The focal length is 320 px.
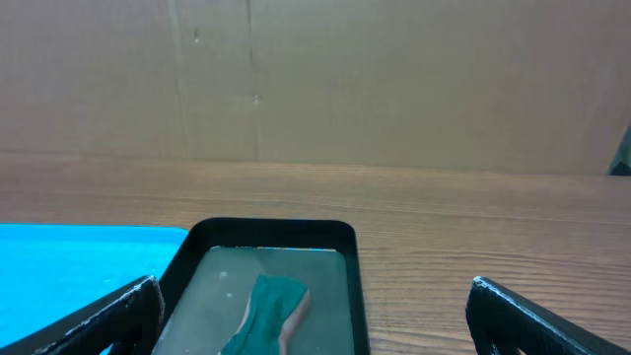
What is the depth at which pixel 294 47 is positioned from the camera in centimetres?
55.6

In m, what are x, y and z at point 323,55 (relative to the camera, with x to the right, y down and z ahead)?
(0.020, -0.210, 0.556)

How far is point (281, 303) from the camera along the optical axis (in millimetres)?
281

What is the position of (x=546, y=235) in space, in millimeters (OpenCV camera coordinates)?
(312, 78, 422)

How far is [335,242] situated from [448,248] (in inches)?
5.65

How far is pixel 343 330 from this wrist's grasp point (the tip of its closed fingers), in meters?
0.221

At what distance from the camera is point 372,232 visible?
43.0cm

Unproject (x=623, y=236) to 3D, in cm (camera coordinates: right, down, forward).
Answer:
(41.1, 7.9, 41.9)

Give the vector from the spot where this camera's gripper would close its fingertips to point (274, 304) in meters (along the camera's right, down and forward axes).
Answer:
(-0.033, 0.077, 0.185)

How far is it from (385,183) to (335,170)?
10.0 cm

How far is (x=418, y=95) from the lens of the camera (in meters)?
0.566

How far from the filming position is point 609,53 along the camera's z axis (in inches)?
19.94

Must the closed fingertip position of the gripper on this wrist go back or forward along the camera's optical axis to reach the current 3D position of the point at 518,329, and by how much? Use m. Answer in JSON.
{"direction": "back", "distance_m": 0.022}

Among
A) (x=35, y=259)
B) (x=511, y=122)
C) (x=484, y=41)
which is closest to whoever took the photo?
(x=35, y=259)

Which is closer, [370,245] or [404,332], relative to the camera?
[404,332]

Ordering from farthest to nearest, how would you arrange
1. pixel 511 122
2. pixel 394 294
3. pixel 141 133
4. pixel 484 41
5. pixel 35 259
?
pixel 141 133 > pixel 511 122 > pixel 484 41 > pixel 35 259 > pixel 394 294

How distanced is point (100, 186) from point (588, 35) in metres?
0.837

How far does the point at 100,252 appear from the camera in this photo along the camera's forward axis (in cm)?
38.7

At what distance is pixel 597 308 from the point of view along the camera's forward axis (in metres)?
0.313

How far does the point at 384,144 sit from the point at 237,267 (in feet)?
1.220

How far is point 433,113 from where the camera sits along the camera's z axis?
1.895ft

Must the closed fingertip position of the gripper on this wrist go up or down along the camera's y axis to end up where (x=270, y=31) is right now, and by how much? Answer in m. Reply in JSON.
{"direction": "up", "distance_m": 0.285}

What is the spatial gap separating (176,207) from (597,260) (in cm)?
55.9

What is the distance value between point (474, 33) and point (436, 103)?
123 millimetres

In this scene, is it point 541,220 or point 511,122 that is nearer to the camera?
point 541,220

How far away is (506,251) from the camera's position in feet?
1.281
